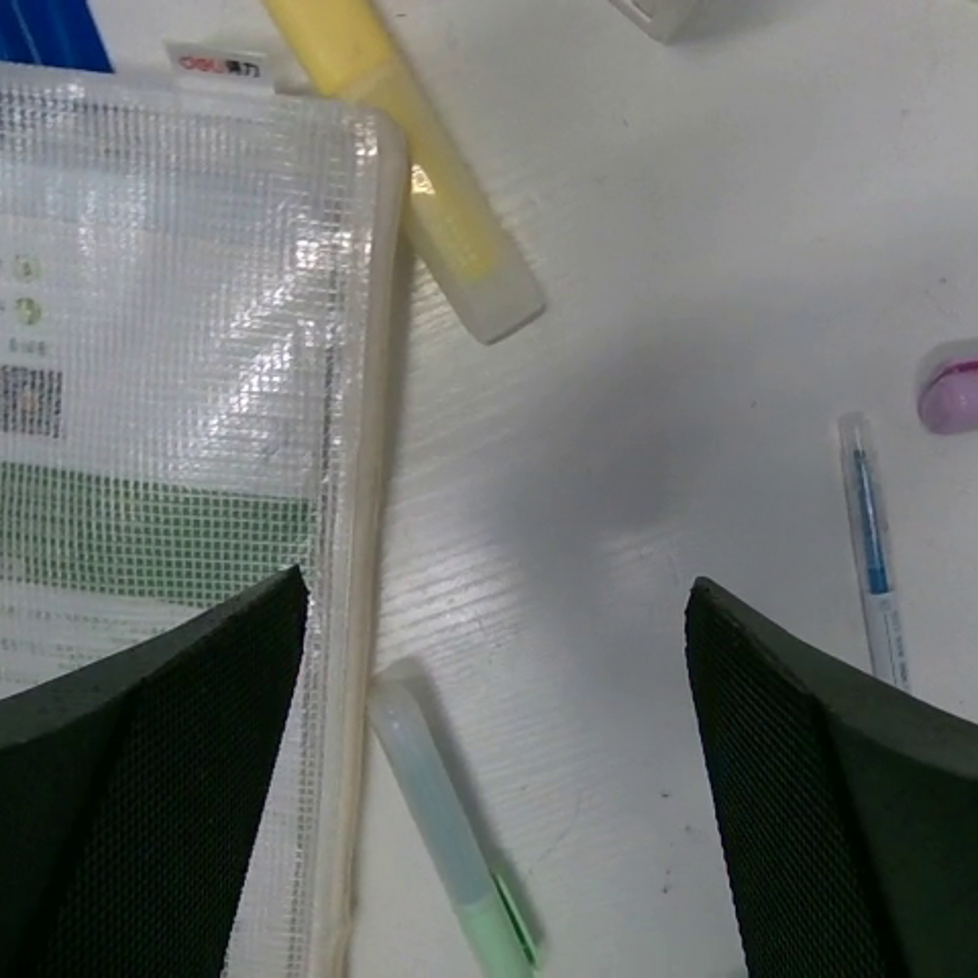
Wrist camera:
Q1. Would pushing the blue pen at x=875, y=553 to the right, as seen from the camera, move it toward the green highlighter at x=455, y=834?
A1. no

Q2. If the photo is rotated 180 degrees, on which side of the blue pen at x=875, y=553 does the green highlighter at x=455, y=834 appear, left or right?
A2. right

Q3. In a y-up frame laid over the photo, is the y component of the offset vector from the blue pen at x=875, y=553 toward the green highlighter at x=455, y=834 positive or negative?
A3. negative

